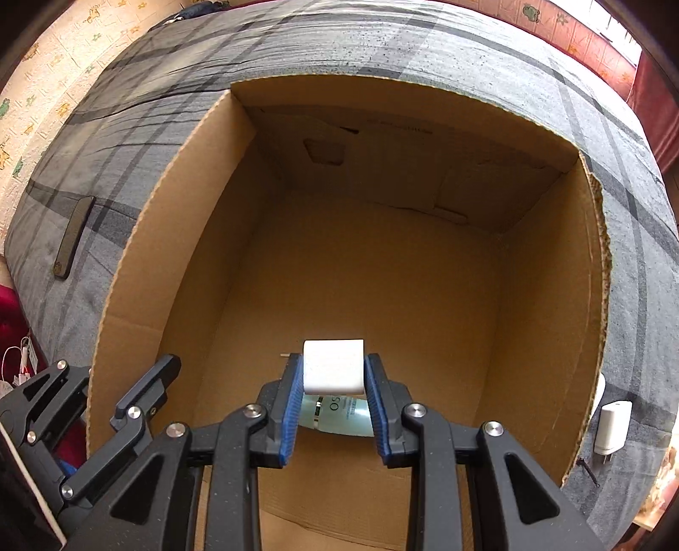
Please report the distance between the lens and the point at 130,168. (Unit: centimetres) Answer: 27.8 cm
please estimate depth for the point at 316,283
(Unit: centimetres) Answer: 19.6 cm
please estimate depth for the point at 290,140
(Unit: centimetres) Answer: 16.4 cm
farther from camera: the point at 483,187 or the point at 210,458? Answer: the point at 483,187
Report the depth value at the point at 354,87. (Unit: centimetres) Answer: 10.8 cm
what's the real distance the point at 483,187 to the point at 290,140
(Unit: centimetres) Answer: 13.9 cm
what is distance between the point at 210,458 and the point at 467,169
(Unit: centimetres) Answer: 19.4 cm
